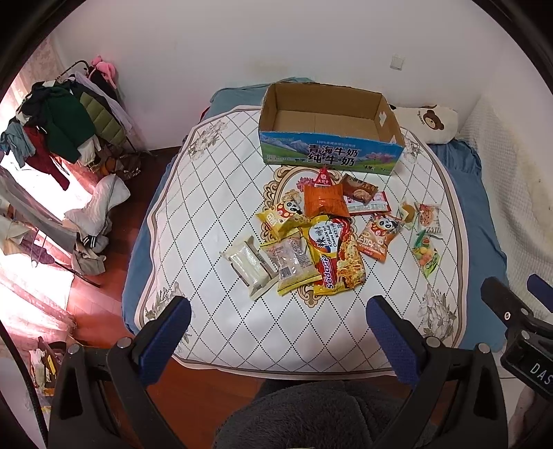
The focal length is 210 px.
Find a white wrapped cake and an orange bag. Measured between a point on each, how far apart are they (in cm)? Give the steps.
White wrapped cake: pixel (248, 265), depth ≈ 35.0 cm
Orange bag: pixel (325, 204), depth ≈ 38.0 cm
Offset across the image ≈ 17.2 cm
Depth offset = 38.0 − 35.0 = 3.0 cm
Straight-line distance = √(offset across the image² + depth offset²) = √(17.2² + 3.0²) = 17.5 cm
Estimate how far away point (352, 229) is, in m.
0.37
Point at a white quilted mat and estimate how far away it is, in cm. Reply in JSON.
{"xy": [207, 207], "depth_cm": 39.9}
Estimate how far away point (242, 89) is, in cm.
111.1
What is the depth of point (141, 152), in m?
1.72
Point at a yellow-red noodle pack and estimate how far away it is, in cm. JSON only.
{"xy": [337, 255], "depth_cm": 35.1}
